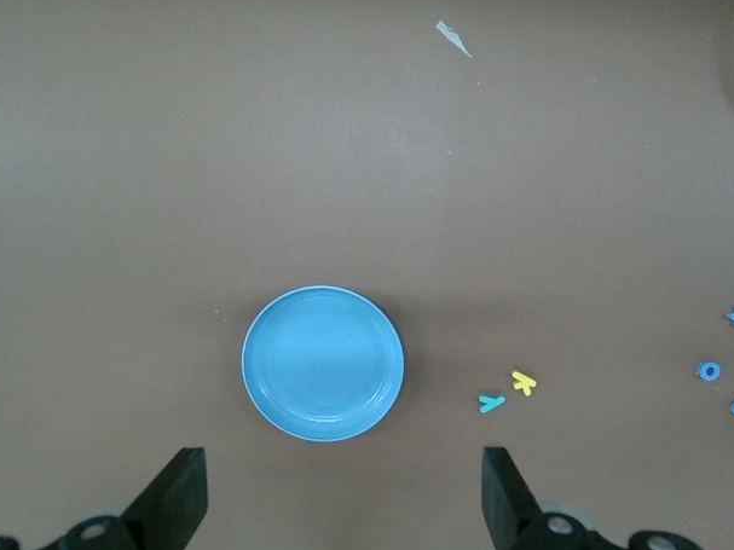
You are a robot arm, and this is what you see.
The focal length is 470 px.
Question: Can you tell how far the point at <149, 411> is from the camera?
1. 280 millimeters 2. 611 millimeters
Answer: 2. 611 millimeters

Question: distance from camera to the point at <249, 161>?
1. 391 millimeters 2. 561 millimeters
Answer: 2. 561 millimeters

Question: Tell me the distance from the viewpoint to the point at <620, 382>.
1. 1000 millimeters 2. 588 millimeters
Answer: 2. 588 millimeters

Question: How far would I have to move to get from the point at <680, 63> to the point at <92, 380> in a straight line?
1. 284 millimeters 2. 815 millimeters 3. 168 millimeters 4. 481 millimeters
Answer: 2. 815 millimeters

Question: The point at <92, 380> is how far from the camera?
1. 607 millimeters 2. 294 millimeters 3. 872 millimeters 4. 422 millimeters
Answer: 1. 607 millimeters

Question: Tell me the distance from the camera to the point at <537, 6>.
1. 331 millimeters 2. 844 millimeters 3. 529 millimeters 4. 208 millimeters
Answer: 3. 529 millimeters

